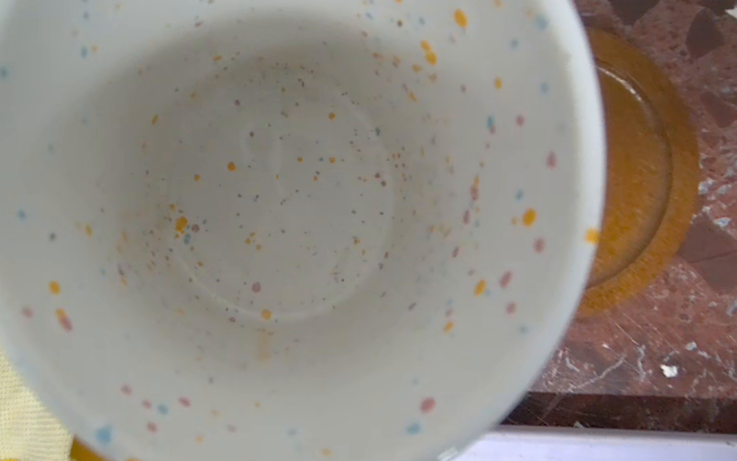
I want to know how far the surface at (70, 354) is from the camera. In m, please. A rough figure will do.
Roughly 0.06 m from the viewpoint.

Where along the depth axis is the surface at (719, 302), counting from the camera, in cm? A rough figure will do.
Looks like 23 cm.

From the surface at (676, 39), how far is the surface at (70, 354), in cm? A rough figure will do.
It comes to 24 cm.

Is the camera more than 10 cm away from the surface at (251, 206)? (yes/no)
Yes

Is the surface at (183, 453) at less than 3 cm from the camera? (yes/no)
No

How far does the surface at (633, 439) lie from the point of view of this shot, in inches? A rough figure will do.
It's about 8 in away.

